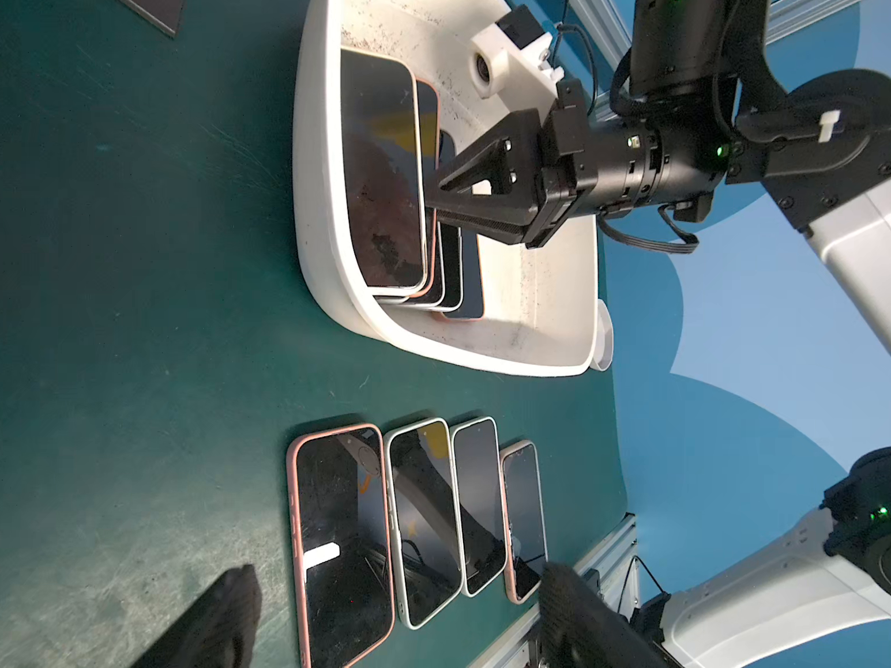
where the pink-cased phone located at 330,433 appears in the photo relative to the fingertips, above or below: above
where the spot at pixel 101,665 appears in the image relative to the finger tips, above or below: below
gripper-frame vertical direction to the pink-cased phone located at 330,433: down
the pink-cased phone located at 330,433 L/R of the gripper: left
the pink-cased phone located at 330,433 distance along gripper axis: 144 millimeters
